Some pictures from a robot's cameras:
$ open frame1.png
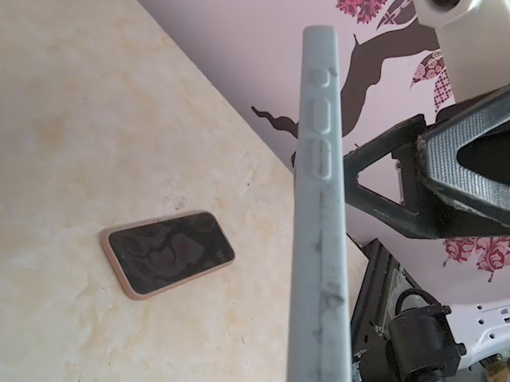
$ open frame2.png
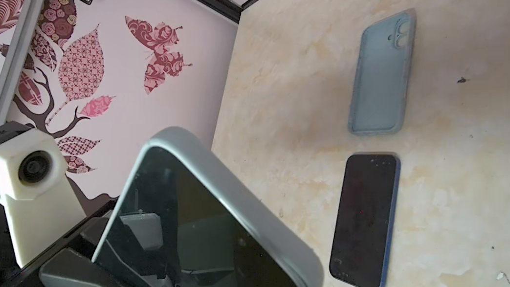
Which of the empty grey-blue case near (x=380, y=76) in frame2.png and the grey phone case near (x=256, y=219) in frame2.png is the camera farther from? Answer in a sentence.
It's the empty grey-blue case.
